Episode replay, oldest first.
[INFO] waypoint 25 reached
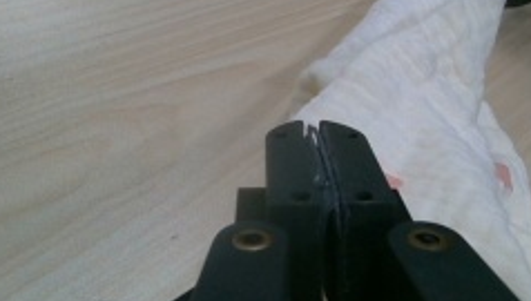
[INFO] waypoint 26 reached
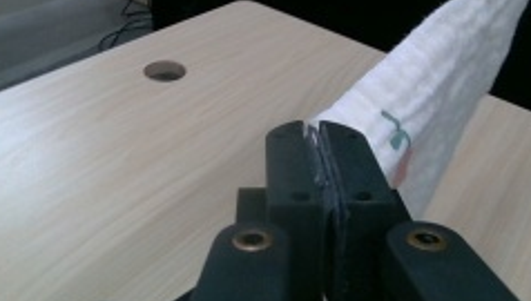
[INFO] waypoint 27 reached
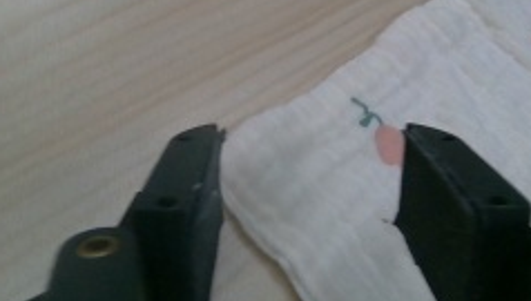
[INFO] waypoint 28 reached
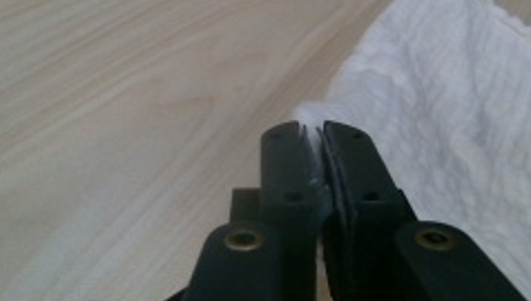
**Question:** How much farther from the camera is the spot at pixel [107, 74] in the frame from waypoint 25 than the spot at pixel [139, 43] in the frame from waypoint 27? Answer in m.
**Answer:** 0.03 m

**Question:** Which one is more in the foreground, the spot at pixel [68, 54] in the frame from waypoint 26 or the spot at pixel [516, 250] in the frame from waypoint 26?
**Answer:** the spot at pixel [516, 250] in the frame from waypoint 26

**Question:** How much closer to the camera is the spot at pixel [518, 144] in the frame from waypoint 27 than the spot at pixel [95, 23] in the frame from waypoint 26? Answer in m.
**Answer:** 1.77 m

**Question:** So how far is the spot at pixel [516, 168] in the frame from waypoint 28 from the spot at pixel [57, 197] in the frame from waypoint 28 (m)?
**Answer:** ~0.18 m

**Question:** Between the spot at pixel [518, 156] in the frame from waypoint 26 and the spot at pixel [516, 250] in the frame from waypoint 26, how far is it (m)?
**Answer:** ~0.14 m

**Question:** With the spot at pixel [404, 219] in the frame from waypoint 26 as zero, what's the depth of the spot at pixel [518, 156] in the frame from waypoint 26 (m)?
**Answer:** ~0.42 m

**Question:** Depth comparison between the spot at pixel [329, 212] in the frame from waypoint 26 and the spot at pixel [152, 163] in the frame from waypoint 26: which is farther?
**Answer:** the spot at pixel [152, 163] in the frame from waypoint 26

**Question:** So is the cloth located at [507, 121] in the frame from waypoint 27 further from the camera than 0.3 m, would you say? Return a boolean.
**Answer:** false

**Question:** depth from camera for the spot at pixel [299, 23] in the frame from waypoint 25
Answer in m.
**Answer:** ~0.24 m

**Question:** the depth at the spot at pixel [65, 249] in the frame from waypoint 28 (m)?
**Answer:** ~0.16 m

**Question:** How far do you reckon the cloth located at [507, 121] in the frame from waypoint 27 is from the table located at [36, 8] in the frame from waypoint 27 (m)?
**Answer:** ~0.17 m

